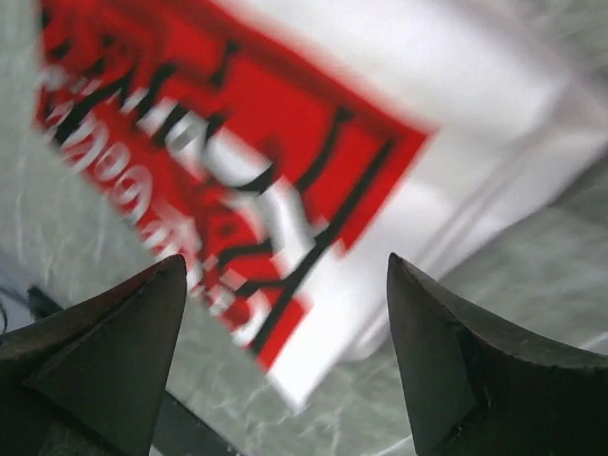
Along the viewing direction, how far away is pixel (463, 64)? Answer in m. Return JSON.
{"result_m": 0.148}

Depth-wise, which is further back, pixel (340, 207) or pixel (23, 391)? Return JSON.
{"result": "pixel (340, 207)"}

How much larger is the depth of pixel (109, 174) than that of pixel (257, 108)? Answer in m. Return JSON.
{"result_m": 0.088}

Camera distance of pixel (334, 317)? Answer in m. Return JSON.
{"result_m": 0.212}

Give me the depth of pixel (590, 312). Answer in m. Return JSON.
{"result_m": 0.176}

